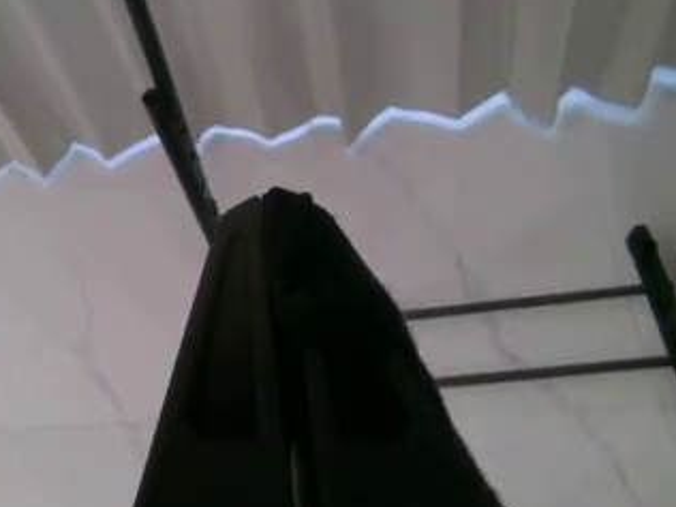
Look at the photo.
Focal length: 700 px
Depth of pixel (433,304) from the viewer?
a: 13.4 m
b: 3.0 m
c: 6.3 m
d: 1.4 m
d: 1.4 m
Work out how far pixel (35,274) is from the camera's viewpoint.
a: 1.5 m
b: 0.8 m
a: 1.5 m
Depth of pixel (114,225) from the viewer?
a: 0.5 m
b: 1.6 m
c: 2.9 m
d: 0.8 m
b: 1.6 m
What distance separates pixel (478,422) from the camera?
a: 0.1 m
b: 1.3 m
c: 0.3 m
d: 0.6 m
b: 1.3 m
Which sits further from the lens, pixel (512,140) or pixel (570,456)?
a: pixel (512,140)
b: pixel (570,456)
a: pixel (512,140)
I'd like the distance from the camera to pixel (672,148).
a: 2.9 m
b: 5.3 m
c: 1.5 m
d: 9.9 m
c: 1.5 m
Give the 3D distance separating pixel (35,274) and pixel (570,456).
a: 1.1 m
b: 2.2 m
a: 1.1 m
